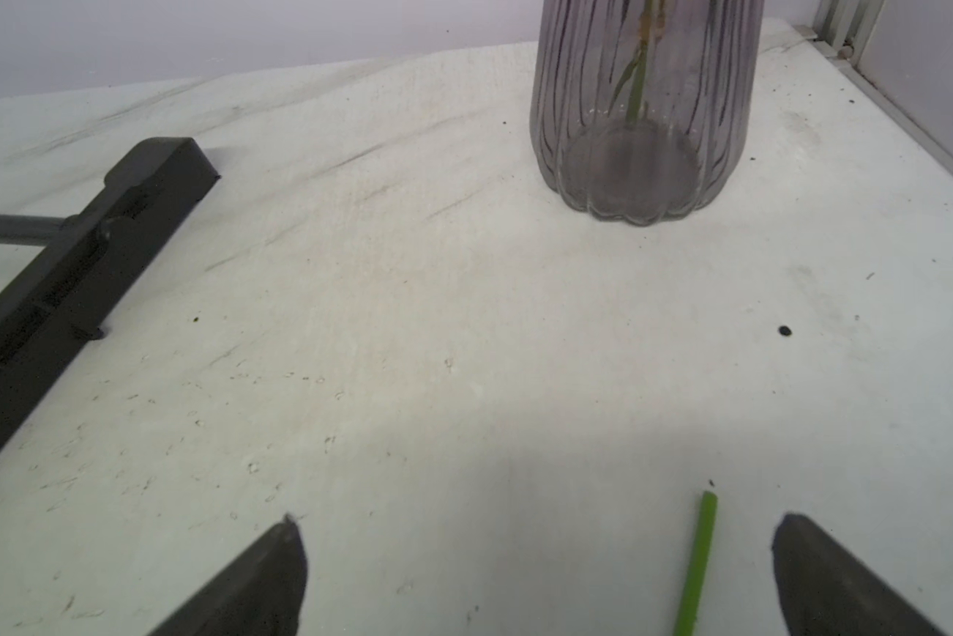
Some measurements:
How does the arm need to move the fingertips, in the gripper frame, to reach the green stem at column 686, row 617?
41 mm to the right, 54 mm down, 19 mm forward
